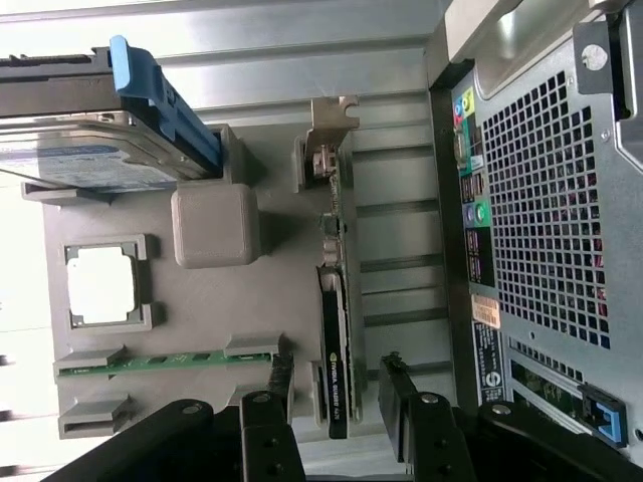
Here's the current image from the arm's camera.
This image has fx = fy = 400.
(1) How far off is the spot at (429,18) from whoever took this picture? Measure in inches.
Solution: 11.2 in
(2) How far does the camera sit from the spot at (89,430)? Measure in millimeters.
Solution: 250 mm
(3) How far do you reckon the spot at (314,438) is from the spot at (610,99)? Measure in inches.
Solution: 10.4 in
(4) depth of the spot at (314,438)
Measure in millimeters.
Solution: 285 mm
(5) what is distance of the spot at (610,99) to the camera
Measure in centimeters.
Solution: 13.4 cm
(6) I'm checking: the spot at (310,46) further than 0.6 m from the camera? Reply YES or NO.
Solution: NO
